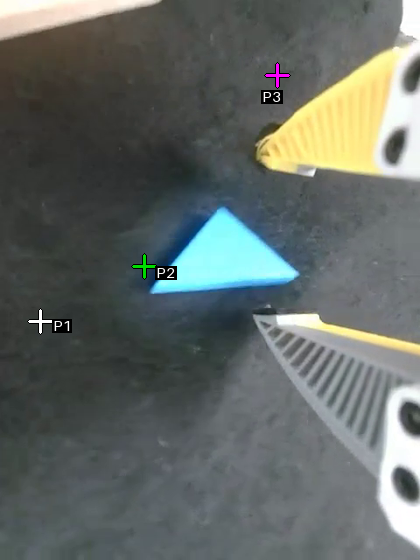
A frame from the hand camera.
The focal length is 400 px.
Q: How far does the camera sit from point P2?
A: 117 millimetres
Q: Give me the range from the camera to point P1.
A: 102 millimetres
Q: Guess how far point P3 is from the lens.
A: 157 millimetres
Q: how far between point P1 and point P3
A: 128 millimetres
